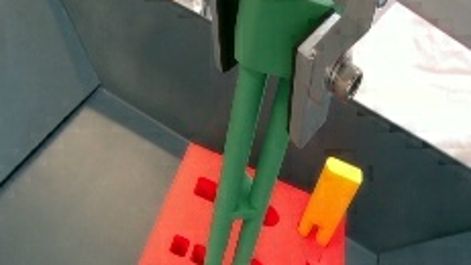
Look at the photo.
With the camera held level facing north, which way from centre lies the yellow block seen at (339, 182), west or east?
East.
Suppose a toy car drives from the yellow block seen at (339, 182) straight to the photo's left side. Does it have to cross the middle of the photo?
Yes.
